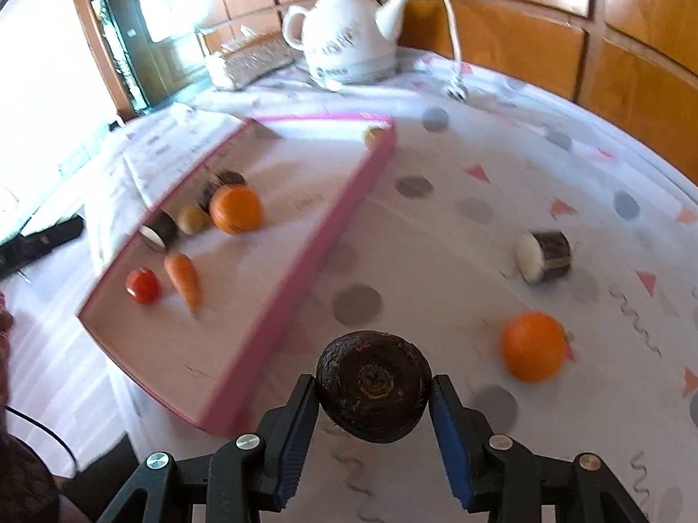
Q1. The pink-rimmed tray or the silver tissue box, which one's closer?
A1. pink-rimmed tray

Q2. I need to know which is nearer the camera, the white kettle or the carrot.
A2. carrot

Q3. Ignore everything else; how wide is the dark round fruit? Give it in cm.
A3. 4.2

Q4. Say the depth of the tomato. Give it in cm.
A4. 19.5

